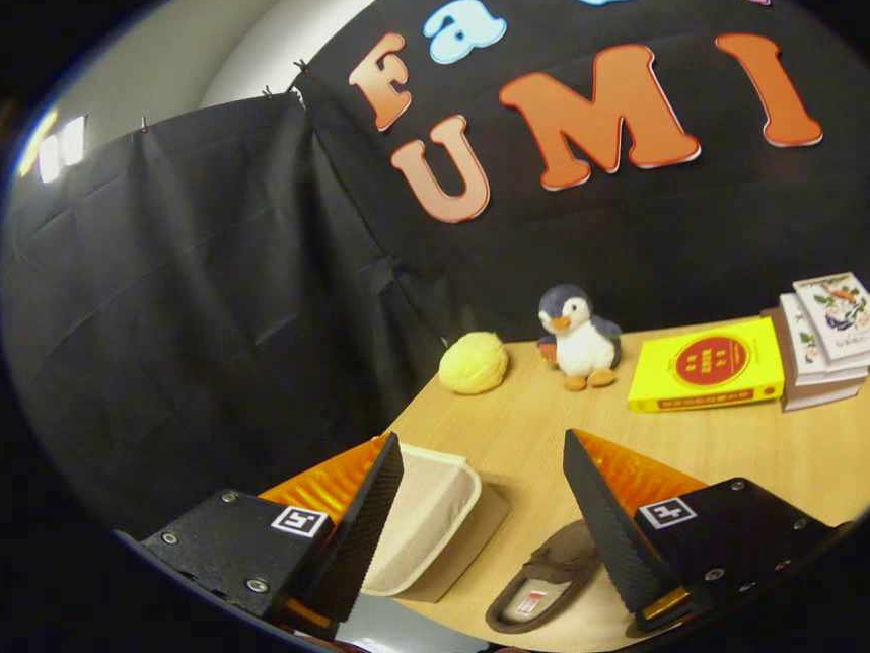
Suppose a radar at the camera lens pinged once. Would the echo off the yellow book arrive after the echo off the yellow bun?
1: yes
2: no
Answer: 2: no
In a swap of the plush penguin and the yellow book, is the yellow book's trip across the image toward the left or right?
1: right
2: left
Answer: 2: left
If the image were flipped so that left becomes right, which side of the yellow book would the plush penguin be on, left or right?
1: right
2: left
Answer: 1: right
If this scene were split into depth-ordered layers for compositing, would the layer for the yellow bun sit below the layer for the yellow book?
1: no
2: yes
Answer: 2: yes
